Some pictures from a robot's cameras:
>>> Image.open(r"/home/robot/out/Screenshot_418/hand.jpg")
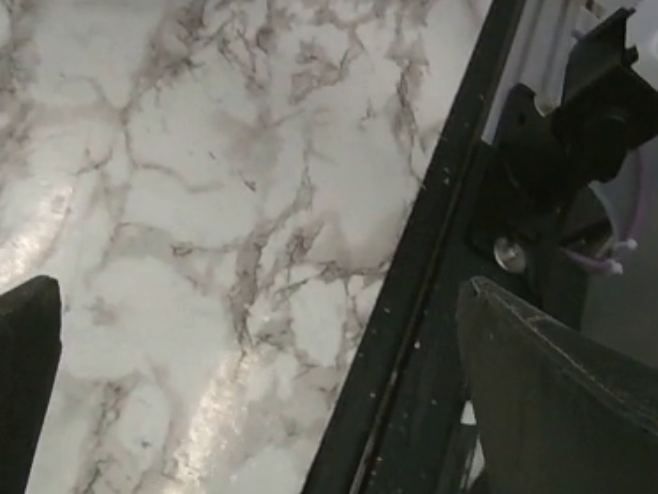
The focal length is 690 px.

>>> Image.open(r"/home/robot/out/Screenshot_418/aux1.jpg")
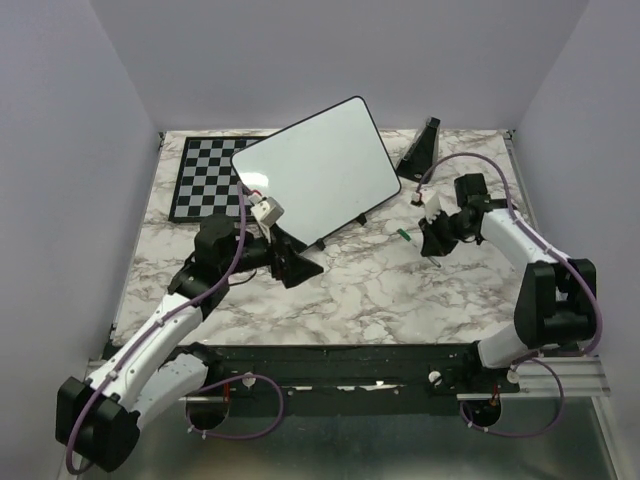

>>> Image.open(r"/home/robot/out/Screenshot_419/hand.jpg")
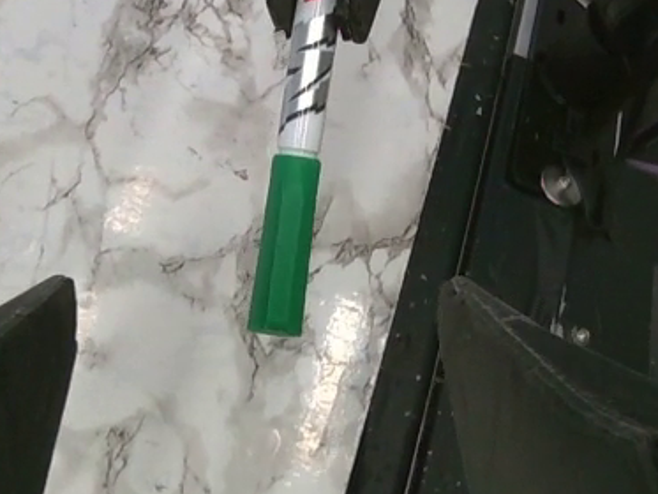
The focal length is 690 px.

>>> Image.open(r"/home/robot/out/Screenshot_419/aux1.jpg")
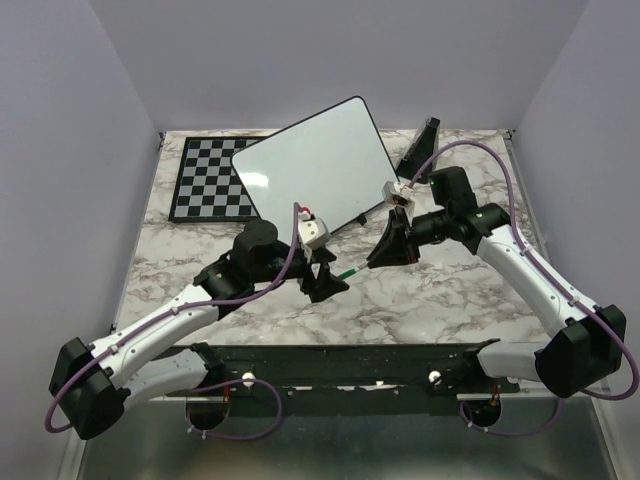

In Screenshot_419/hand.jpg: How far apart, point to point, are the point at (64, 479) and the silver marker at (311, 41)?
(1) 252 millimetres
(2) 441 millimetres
1
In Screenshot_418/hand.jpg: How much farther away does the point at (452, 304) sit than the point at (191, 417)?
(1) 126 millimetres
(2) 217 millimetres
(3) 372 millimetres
1
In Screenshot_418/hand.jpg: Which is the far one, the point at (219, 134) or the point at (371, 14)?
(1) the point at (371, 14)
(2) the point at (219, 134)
1
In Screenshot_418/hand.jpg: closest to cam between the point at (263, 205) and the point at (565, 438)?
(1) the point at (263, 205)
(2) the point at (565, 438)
2
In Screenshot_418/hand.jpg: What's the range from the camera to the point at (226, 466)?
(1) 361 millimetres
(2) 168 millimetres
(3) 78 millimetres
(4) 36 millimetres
1
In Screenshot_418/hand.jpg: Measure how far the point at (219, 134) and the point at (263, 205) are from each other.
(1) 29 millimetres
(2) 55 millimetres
2
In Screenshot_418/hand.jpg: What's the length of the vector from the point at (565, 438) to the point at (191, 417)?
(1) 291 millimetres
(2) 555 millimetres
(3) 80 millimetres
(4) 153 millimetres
1
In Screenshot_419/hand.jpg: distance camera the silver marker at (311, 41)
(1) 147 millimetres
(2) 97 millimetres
1
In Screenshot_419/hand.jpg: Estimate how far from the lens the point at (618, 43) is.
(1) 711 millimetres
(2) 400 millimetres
2
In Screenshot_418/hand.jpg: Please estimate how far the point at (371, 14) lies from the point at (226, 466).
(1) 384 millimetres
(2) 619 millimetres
1
